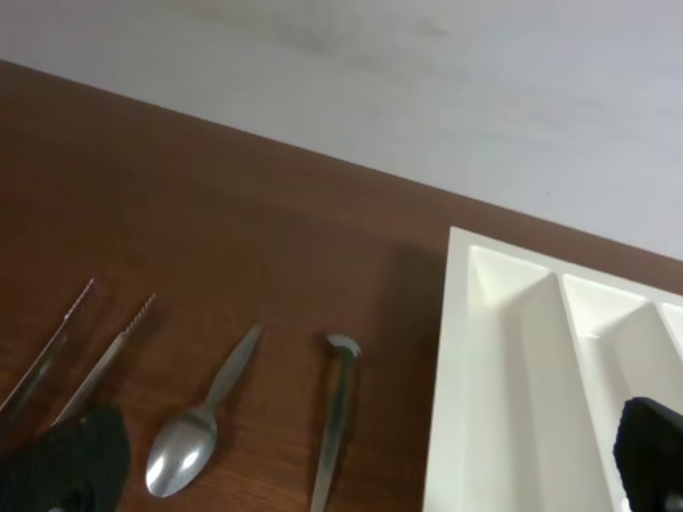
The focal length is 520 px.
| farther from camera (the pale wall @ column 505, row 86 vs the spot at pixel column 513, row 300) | The pale wall @ column 505, row 86 |
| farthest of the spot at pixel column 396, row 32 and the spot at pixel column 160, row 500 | The spot at pixel column 396, row 32 |
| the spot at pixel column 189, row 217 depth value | 45.1 centimetres |
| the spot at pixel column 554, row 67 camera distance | 52.4 centimetres |
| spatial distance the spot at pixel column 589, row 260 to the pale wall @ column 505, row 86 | 20.9 centimetres |
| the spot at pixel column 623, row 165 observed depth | 55.7 centimetres |
